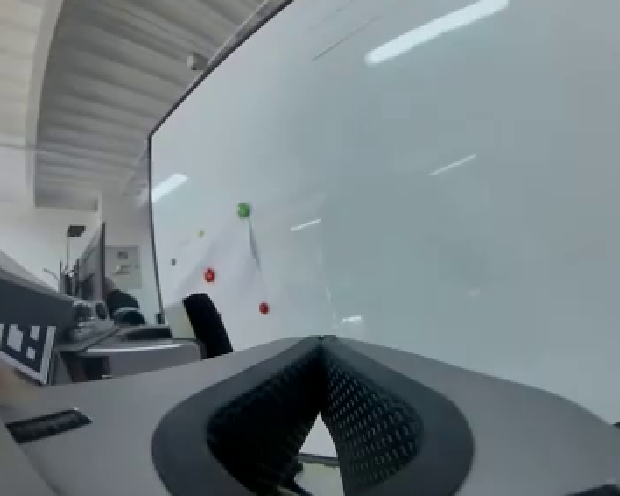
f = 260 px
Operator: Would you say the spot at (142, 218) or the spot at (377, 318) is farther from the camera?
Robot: the spot at (142, 218)
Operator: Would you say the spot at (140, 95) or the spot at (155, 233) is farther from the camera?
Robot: the spot at (140, 95)
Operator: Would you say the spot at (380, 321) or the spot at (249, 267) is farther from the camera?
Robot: the spot at (249, 267)
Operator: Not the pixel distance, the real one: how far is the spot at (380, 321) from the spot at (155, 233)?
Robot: 68.7 cm
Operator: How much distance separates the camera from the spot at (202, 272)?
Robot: 60.3 cm
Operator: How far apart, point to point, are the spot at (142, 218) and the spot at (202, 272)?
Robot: 304.8 cm
